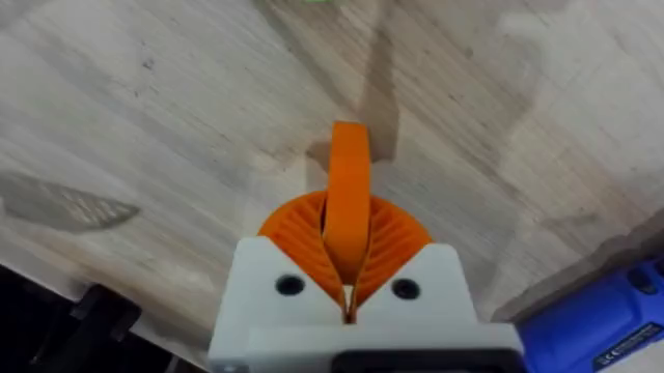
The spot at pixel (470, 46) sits 18.5 cm from the camera.
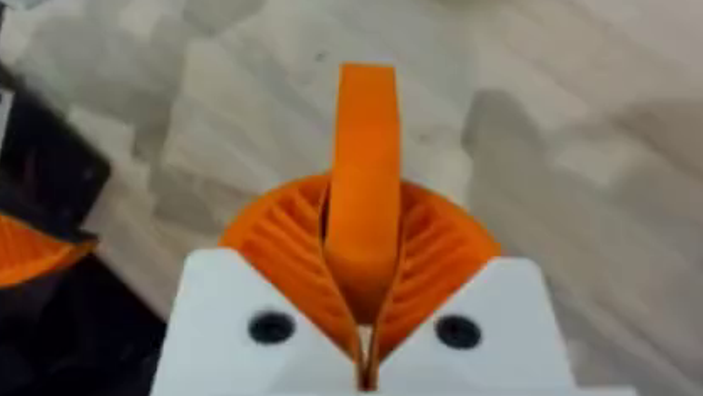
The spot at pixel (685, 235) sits 33.8 cm from the camera.
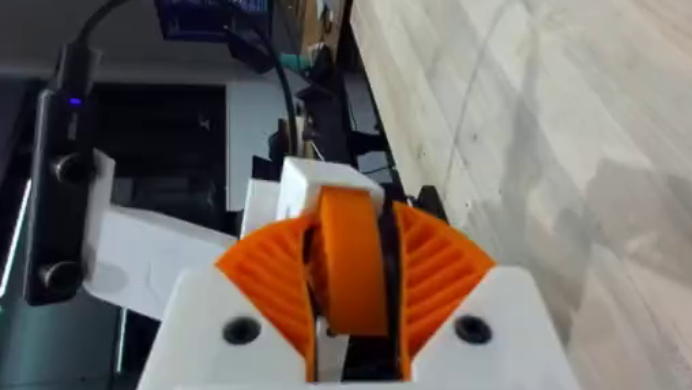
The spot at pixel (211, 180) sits 250.6 cm from the camera.
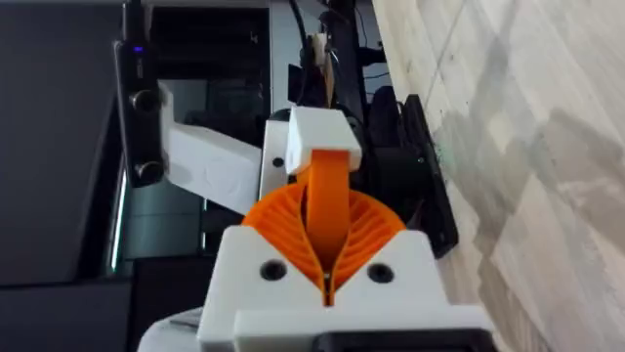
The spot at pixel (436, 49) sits 41.1 cm from the camera.
